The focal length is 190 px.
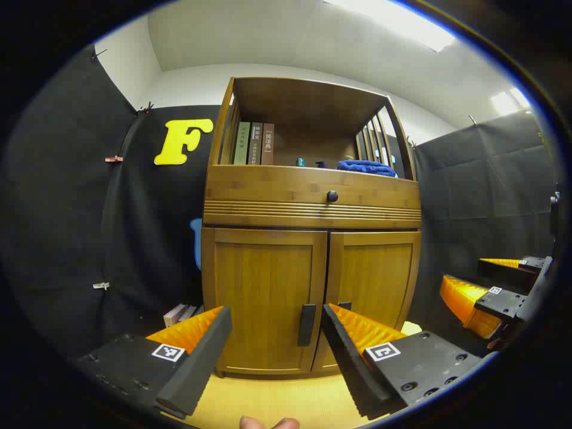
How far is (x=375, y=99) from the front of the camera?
20.65 inches

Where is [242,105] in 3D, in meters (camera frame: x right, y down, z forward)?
(-0.160, -0.475, 0.603)

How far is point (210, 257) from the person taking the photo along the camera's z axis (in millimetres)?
365

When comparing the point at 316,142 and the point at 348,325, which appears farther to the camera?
the point at 316,142

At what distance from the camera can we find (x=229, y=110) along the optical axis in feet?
1.57

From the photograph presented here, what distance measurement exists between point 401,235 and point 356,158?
0.50m

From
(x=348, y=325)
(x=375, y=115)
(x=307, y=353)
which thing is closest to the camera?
(x=348, y=325)

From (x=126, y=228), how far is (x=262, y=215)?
2.351 ft

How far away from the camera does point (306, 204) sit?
0.39 m

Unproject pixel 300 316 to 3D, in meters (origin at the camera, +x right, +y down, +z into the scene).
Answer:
(0.035, 0.258, 0.371)

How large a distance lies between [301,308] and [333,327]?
11.80 inches

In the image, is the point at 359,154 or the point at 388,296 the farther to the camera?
the point at 359,154

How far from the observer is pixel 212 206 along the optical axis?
1.228 feet

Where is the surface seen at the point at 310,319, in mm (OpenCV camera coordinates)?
(55, 249, 344)

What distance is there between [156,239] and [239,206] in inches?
22.56

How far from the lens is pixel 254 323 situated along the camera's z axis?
36.1cm

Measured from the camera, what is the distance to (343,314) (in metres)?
0.13

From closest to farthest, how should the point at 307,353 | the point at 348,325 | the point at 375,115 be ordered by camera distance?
the point at 348,325 < the point at 307,353 < the point at 375,115

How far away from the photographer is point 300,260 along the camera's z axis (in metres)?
0.38

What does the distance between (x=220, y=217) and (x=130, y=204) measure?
0.63m

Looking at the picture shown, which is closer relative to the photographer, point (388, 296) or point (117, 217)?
point (388, 296)

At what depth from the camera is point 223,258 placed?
36.9 centimetres

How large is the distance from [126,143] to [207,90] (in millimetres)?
601
